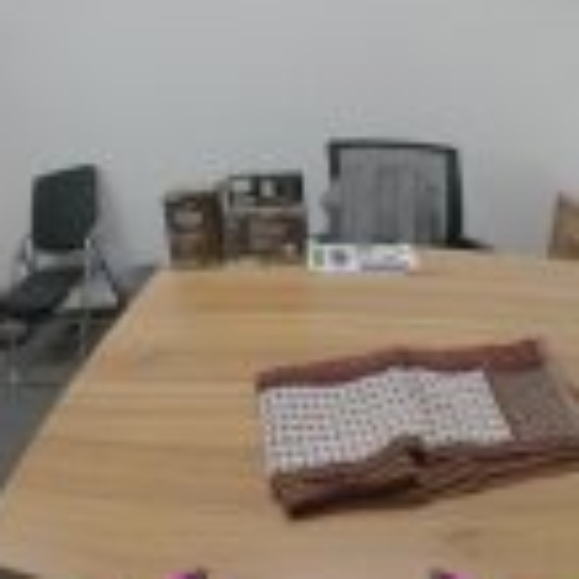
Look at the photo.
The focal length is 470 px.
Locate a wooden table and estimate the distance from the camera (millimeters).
<209, 475>, 397 millimetres
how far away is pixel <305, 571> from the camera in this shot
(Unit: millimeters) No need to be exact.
301
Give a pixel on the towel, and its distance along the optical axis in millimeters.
<422, 422>, 412 millimetres
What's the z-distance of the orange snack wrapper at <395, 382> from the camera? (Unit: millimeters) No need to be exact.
Not in the image
